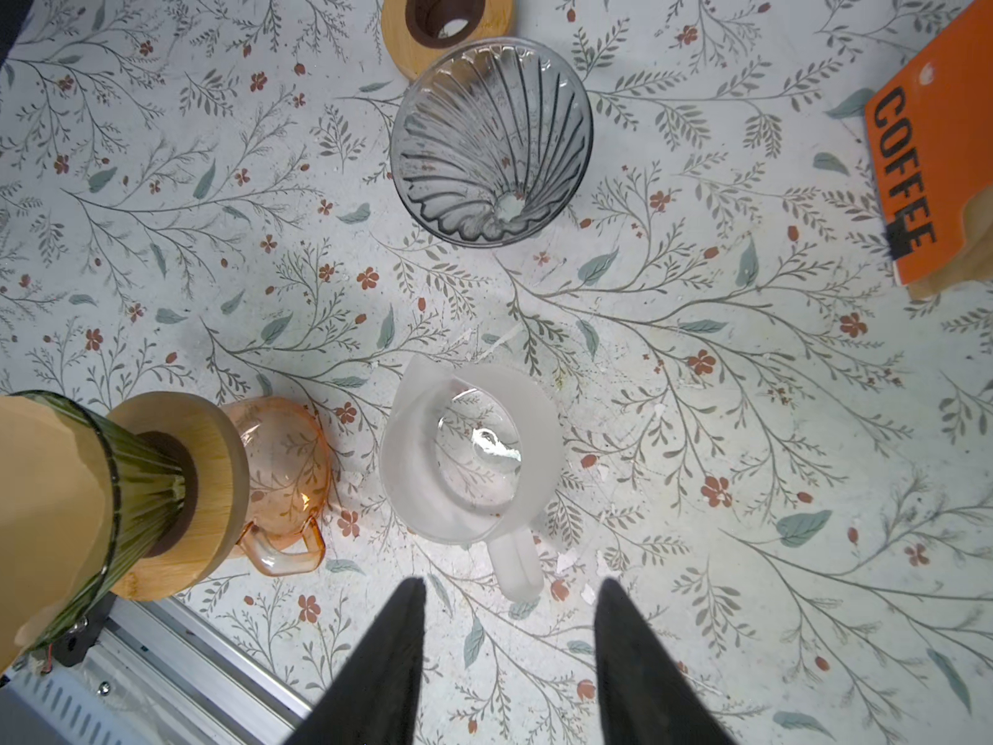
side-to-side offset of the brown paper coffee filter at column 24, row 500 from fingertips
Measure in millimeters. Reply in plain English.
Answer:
About 170 millimetres left.
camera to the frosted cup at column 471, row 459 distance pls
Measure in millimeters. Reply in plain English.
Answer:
Roughly 290 millimetres.
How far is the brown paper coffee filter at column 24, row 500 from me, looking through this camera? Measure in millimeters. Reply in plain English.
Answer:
Estimated at 146 millimetres.
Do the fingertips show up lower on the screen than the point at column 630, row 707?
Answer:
No.
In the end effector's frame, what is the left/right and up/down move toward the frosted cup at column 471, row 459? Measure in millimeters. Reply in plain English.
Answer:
It's 25 millimetres left and 98 millimetres down in the gripper's frame.
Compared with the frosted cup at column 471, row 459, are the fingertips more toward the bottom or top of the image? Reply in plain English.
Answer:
The fingertips are nearer the bottom of the image than the frosted cup at column 471, row 459.
